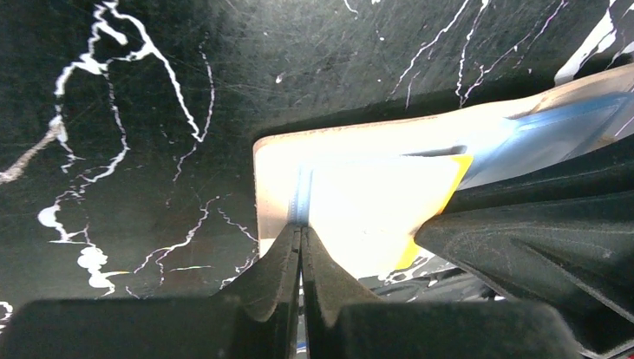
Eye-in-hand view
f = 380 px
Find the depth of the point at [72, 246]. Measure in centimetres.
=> 11.2 centimetres.
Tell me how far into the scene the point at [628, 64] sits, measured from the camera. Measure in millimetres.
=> 149 millimetres.
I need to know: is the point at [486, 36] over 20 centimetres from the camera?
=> No.
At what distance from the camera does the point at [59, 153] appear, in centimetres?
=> 8.6 centimetres.
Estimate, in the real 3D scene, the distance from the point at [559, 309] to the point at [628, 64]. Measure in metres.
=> 0.099 metres.
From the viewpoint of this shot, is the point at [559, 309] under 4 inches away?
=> No.
